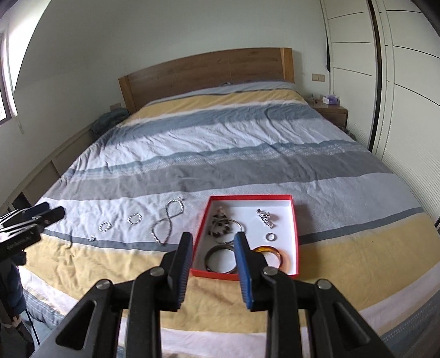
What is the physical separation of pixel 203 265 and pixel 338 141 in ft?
2.38

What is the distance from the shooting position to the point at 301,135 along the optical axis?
763 millimetres

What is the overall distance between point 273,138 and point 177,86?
53.89 inches

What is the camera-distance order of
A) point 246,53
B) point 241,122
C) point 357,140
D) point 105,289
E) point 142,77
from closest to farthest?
point 105,289
point 241,122
point 357,140
point 246,53
point 142,77

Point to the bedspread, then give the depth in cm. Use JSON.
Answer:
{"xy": [246, 144], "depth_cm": 74.2}

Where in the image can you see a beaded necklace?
(168, 219)

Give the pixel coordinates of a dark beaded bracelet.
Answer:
(218,224)

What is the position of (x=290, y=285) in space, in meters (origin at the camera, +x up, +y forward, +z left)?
(-0.044, 0.062, -0.030)

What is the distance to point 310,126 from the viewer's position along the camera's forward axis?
849 millimetres

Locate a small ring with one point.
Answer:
[270,236]

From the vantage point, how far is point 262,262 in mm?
86

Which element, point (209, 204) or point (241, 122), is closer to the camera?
point (209, 204)

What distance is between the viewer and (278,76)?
1.57 m

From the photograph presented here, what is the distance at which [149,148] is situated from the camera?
853mm

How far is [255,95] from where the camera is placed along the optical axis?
1.36m

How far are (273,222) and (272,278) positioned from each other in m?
0.35

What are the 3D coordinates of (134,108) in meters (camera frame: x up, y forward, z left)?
(0.812, 1.796, 0.963)

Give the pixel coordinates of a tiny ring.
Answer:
[91,238]

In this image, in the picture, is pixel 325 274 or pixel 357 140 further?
pixel 357 140

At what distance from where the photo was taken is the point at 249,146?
72.0cm

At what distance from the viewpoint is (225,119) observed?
105.9cm

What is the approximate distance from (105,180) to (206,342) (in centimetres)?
73.5

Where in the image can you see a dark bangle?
[219, 257]
